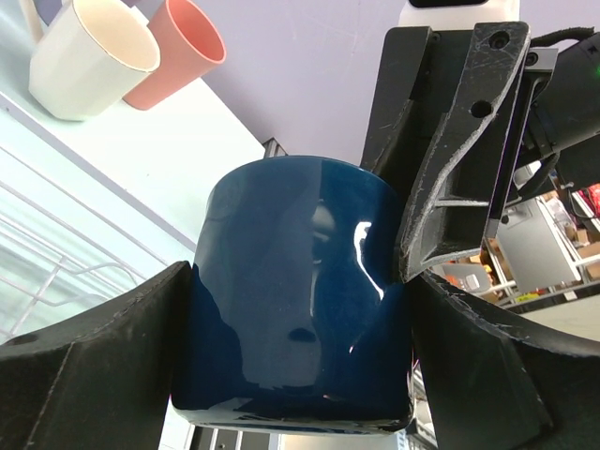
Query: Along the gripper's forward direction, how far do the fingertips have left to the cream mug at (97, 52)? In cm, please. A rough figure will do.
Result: 23 centimetres.
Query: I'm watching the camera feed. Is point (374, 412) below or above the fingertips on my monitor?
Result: In the 2D image, point (374, 412) is below the fingertips.
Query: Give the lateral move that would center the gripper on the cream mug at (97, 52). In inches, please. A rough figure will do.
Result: Approximately 7 inches to the left.
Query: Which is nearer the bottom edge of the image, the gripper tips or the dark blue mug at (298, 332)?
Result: The dark blue mug at (298, 332) is nearer the bottom of the image than the gripper tips.
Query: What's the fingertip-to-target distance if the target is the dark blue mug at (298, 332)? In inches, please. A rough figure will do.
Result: Roughly 2 inches.
